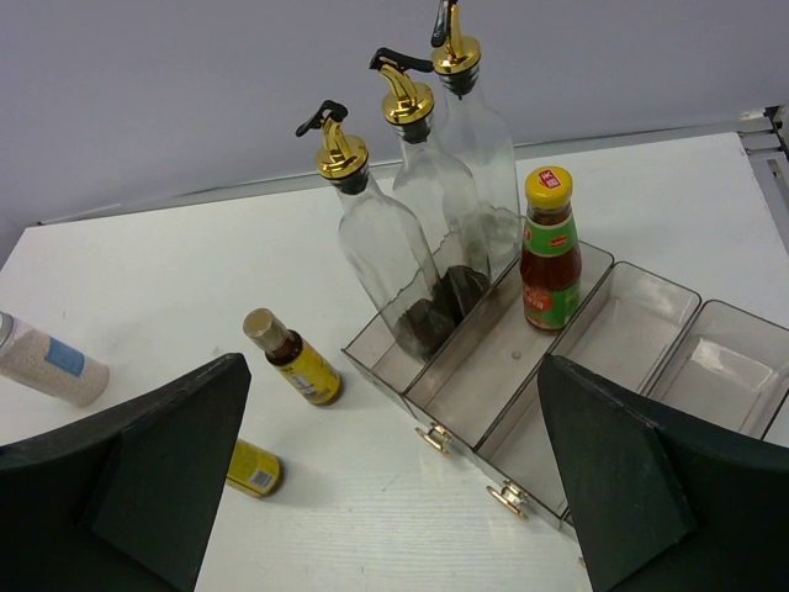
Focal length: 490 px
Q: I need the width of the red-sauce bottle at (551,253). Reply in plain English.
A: Width-wise, the red-sauce bottle at (551,253) comes in at 4.3cm.
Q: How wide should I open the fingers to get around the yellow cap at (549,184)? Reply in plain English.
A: To fit around the yellow cap at (549,184), the fingers should spread 3.2cm.
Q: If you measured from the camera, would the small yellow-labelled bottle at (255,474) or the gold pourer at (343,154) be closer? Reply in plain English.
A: Measured from the camera, the closer of the small yellow-labelled bottle at (255,474) and the gold pourer at (343,154) is the gold pourer.
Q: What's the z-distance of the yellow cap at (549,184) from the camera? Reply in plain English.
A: The camera sees the yellow cap at (549,184) at a depth of 34.2cm.
